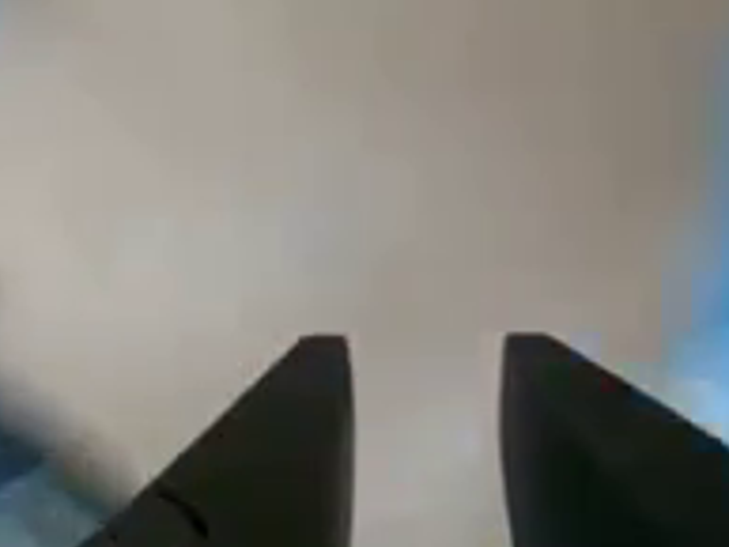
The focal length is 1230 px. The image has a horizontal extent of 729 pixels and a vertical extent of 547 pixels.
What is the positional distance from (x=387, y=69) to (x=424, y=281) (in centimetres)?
3.3

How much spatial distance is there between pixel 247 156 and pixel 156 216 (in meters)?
0.023

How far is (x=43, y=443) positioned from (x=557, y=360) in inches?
6.34

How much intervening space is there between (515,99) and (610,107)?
0.011 meters

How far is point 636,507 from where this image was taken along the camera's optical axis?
75 mm

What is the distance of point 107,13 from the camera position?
0.161m

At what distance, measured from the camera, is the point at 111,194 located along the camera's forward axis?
18.5cm

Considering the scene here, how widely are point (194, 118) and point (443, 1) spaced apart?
4.4 centimetres

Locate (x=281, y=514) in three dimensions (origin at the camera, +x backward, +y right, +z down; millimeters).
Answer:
(-72, -5, 14)

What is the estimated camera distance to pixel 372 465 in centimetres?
20.0

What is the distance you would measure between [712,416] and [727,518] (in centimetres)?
9.1

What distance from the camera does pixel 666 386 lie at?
0.162 metres

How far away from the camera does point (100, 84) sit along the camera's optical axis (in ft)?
0.561

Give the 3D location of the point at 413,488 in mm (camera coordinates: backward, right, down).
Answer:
(-198, 7, 34)

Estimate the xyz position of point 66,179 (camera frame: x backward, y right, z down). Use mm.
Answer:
(-187, -46, -15)

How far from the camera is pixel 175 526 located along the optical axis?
7.0 centimetres

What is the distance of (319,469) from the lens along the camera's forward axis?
0.079 metres

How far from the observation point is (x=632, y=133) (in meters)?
0.140
